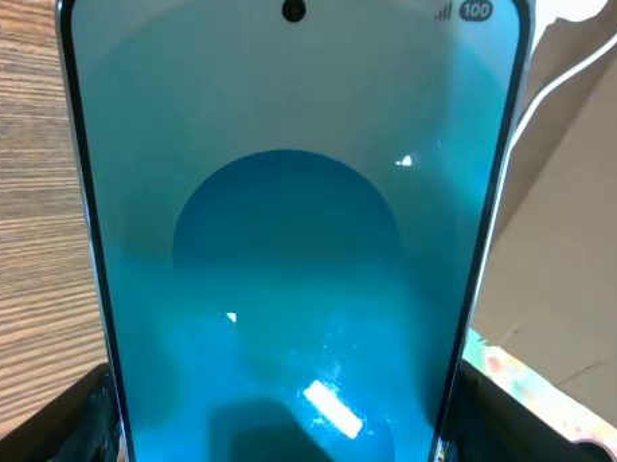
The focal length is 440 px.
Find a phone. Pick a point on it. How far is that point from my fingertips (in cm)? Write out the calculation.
Where the fingertips would meet: at (278, 386), depth ≈ 9.5 cm
Phone: at (295, 112), depth ≈ 7.2 cm
Ahead = object depth - fingertip depth = 7.2 - 9.5 = -2.3 cm
Right of the fingertips ≈ 0.3 cm
Down from the fingertips ≈ -5.4 cm
Straight-line distance = sqrt(ahead^2 + right^2 + down^2) = sqrt((-2.3)^2 + 0.3^2 + (-5.4)^2) = 5.9 cm
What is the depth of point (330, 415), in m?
0.10
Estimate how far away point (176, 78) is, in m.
0.07
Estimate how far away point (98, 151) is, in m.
0.07
